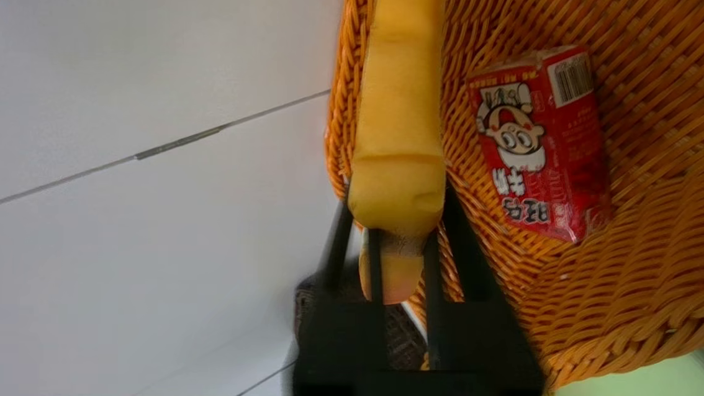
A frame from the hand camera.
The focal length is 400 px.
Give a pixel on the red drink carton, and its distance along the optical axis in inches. x=539, y=147, 7 inches
